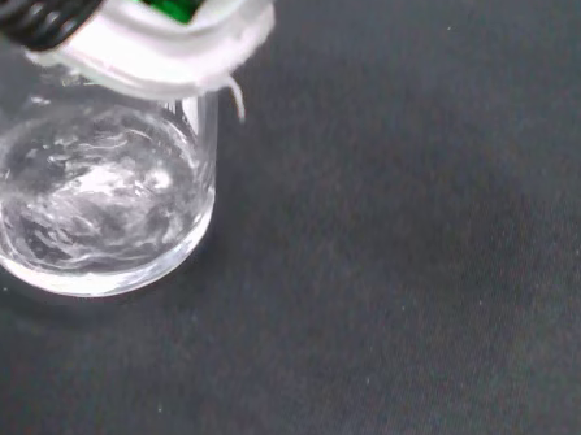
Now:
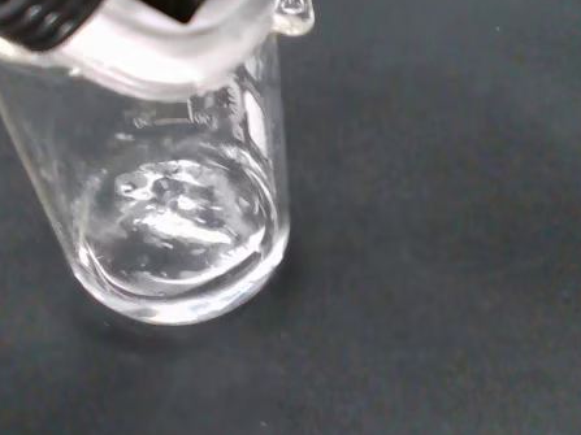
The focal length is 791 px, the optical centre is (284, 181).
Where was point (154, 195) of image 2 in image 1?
[69, 163]
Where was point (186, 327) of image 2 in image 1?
[90, 300]
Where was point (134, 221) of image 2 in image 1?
[45, 188]
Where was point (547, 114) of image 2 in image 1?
[486, 120]
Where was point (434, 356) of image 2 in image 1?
[344, 354]
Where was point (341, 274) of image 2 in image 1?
[260, 261]
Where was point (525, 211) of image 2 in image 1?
[452, 215]
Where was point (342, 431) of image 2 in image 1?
[241, 424]
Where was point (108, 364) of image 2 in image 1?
[4, 331]
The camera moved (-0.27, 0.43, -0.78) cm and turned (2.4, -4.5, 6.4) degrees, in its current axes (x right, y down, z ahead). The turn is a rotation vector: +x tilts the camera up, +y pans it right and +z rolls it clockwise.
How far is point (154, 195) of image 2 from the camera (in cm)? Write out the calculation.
Same point in image 1: (69, 163)
Lens distortion: small
Corrected for the turn = (69, 163) rotated by (-2.4, 4.5, -6.4) degrees = (135, 216)
Shift in y = 216 - 195 = 21 px
Pixels from centre = 216 - 181 = 35 px
Depth = (focal length · move down - pixels from centre · move ahead) / shift = (791 · 0.43 - 35 · (-0.78)) / 21 = (340.13 - (-27.3)) / 21 = 367.43 / 21 = 17.5 cm
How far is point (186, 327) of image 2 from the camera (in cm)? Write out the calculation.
Same point in image 1: (90, 300)
Lens distortion: small
Corrected for the turn = (90, 300) rotated by (-2.4, 4.5, -6.4) degrees = (170, 349)
Shift in y = 349 - 327 = 22 px
Pixels from centre = 349 - 181 = 168 px
Depth = (focal length · move down - pixels from centre · move ahead) / shift = (791 · 0.43 - 168 · (-0.78)) / 22 = (340.13 - (-131.04)) / 22 = 471.17 / 22 = 21.4 cm
